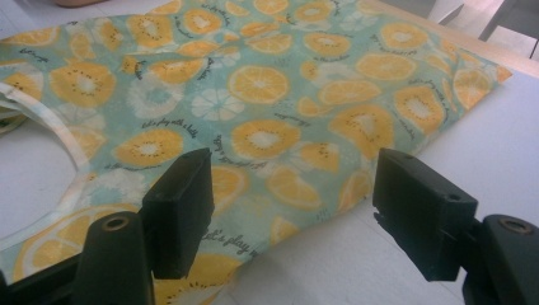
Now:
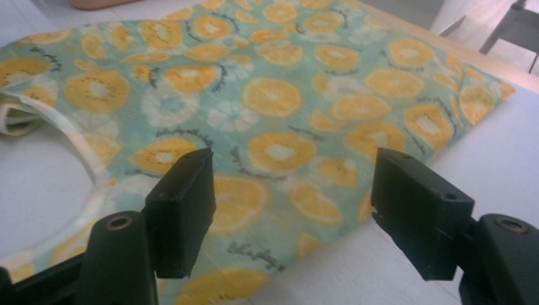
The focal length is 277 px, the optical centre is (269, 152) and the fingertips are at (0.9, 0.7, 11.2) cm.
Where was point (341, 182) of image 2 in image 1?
[322, 166]
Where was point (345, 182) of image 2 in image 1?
[326, 166]
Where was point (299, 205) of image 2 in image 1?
[276, 190]
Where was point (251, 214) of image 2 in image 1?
[225, 200]
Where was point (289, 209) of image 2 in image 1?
[265, 194]
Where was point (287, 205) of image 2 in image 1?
[264, 190]
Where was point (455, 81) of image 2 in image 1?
[449, 64]
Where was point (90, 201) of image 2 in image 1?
[66, 196]
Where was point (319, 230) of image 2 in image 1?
[296, 215]
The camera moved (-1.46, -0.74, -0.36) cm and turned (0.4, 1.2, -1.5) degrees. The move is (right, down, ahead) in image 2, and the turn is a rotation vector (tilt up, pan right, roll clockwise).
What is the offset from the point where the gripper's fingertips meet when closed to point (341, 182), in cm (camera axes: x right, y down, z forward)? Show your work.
Match in image 1: (322, 166)
Lens distortion: small
Without the rotation = (322, 166) rotated by (-0.4, -1.2, 1.5) degrees = (316, 169)
Disparity in x = 316 - 341 = -25 px
Pixels from centre = 316 - 269 = 47 px
Depth = (focal length * move right - pixels from centre * move ahead) / disparity = (277 * (-1.46) - 47 * (-0.36)) / (-25) = (-404.42 - (-16.92)) / (-25) = -387.5 / (-25) = 15.5 cm
Right of the camera = (x - centre x) * depth / focal length = (341 - 269) * 15.5 / 277 = 4.0 cm
Down from the camera = (y - centre y) * depth / focal length = (182 - 152) * 15.5 / 277 = 1.7 cm
From the fingertips = (right, down, depth) - fingertips = (4.0, 1.7, 15.5) - (0.9, 0.7, 11.2) = (3.1, 1.0, 4.3) cm
Is that point where the fingertips would close? no
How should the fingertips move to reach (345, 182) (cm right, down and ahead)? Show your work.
Match in image 1: (326, 166)
Lens distortion: small
Without the rotation = (326, 166) rotated by (-0.4, -1.2, 1.5) degrees = (320, 169)
Disparity in x = 320 - 345 = -25 px
Pixels from centre = 320 - 269 = 51 px
Depth = (focal length * move right - pixels from centre * move ahead) / disparity = (277 * (-1.46) - 51 * (-0.36)) / (-25) = (-404.42 - (-18.36)) / (-25) = -386.06 / (-25) = 15.4 cm
Right of the camera = (x - centre x) * depth / focal length = (345 - 269) * 15.4 / 277 = 4.2 cm
Down from the camera = (y - centre y) * depth / focal length = (182 - 152) * 15.4 / 277 = 1.7 cm
From the fingertips = (right, down, depth) - fingertips = (4.2, 1.7, 15.4) - (0.9, 0.7, 11.2) = (3.3, 1.0, 4.2) cm
Is that point where the fingertips would close? no
